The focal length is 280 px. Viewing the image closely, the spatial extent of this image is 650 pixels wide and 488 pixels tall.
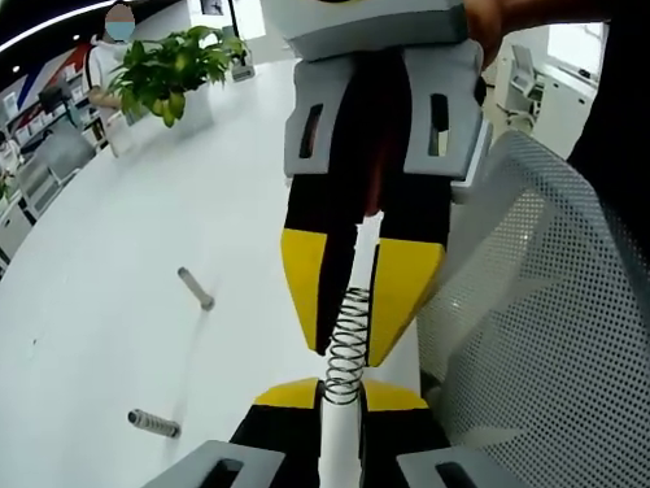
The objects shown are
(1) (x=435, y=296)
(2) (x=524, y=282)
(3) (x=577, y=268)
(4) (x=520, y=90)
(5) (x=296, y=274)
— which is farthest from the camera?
(4) (x=520, y=90)

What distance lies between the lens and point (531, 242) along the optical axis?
0.17 m

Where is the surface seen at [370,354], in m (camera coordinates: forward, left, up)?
(0.090, -0.015, -0.039)

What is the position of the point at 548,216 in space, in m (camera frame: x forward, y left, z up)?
(0.147, -0.157, 0.022)

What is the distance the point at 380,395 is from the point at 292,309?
0.18 meters

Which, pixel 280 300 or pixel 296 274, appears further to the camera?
pixel 280 300

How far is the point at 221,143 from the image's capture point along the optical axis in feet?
1.87

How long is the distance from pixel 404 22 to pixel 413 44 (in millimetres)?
14

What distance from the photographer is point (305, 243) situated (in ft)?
0.33

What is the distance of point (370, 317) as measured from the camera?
89 millimetres

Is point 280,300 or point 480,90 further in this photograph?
point 280,300

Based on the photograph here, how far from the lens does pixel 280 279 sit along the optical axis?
0.29 m

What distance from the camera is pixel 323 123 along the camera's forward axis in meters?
0.11

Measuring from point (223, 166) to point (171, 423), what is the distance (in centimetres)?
43.3

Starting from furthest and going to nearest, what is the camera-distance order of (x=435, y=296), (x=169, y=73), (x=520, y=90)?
(x=520, y=90) > (x=169, y=73) > (x=435, y=296)

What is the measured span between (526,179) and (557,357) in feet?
0.45

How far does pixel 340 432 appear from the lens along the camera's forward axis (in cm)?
17.5

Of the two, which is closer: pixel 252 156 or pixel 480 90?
pixel 480 90

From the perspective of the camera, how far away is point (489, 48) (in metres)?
0.12

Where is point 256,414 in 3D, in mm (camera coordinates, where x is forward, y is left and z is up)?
(72, 22, -53)

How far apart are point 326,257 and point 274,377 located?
16.4 cm

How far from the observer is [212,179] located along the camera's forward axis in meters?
0.46

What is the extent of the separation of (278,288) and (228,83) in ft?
4.28
